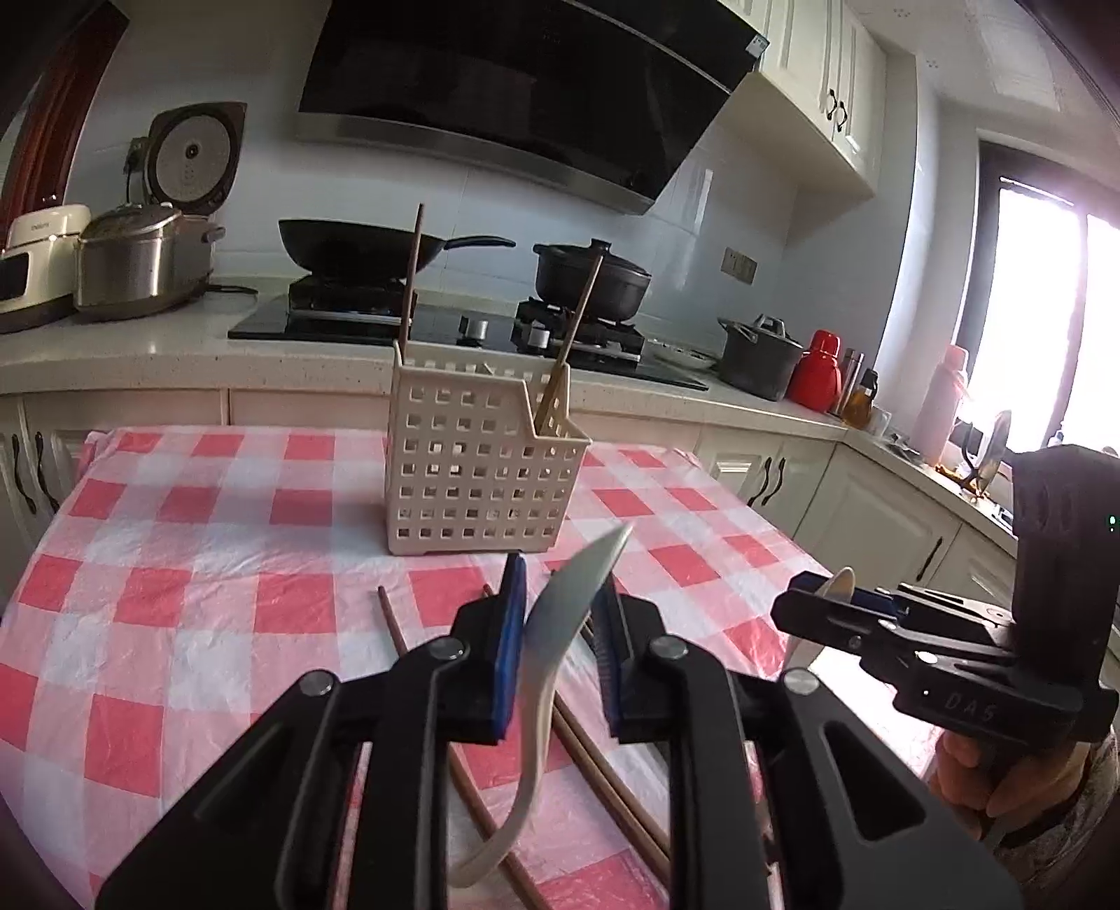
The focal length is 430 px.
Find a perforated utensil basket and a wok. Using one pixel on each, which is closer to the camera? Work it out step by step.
Perforated utensil basket: pixel (472, 478), depth ≈ 30.2 cm
Wok: pixel (336, 250), depth ≈ 53.7 cm
Comparison: 30.2 < 53.7
Answer: perforated utensil basket
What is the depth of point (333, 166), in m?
0.71
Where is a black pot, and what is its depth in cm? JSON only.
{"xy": [561, 267], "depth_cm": 75.5}
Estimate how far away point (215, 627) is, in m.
0.19
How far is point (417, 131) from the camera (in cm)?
68.5
